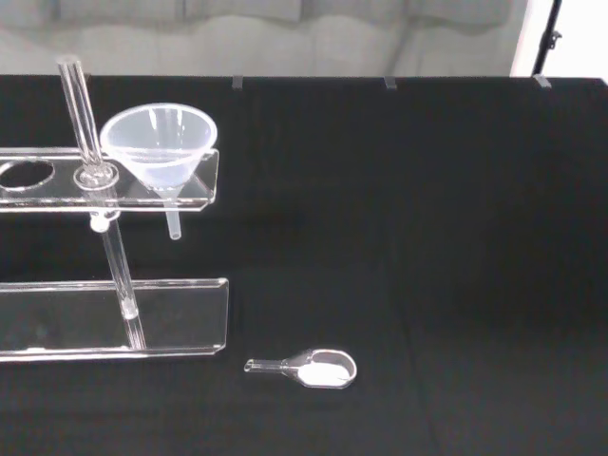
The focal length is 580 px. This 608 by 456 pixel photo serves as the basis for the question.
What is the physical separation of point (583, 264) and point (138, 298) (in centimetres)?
51.8

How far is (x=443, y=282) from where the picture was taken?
0.665 m

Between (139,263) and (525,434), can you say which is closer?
(525,434)

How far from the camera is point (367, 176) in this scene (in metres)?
0.817

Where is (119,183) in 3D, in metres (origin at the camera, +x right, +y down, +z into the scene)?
(-0.153, -0.037, 0.476)

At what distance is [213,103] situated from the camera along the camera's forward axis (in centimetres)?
95.0

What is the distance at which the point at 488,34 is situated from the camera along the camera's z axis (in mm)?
1331

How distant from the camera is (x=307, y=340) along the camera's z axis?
59.2 centimetres

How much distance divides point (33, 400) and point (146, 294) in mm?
150

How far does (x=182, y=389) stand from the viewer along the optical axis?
54.4 centimetres

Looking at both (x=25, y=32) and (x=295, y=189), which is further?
(x=25, y=32)

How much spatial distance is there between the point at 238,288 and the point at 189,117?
0.732 feet

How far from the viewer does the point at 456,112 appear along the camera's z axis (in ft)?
3.164

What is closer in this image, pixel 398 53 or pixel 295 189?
pixel 295 189

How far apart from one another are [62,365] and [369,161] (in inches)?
19.31

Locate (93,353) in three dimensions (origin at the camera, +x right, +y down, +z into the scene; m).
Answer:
(-0.207, 0.122, 0.569)

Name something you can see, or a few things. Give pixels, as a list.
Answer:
- small glass scoop [308, 366]

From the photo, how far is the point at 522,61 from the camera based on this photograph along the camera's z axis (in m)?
1.369
